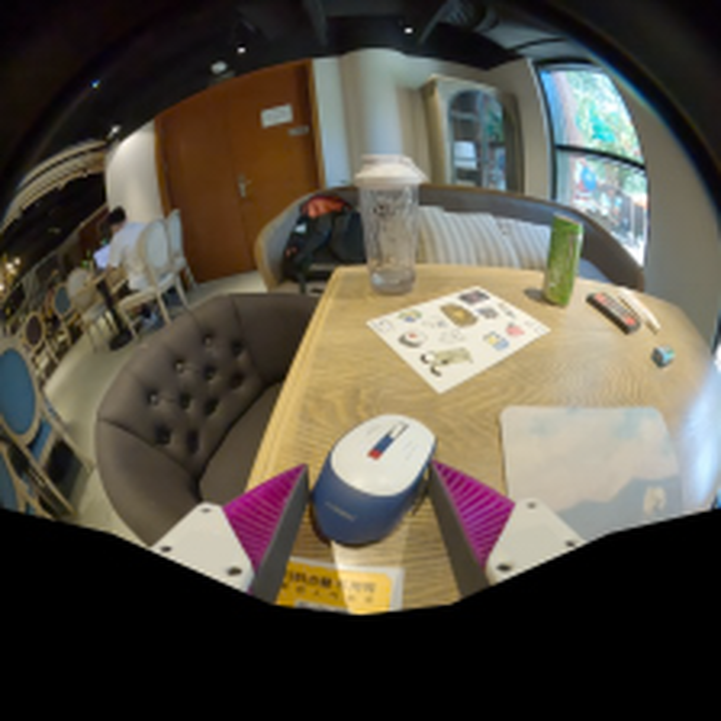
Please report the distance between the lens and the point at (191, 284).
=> 286.4 centimeters
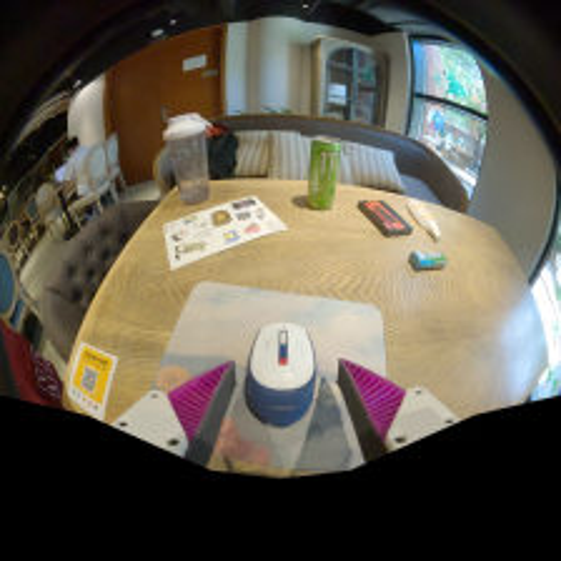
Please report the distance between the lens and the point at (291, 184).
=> 53.5 centimeters
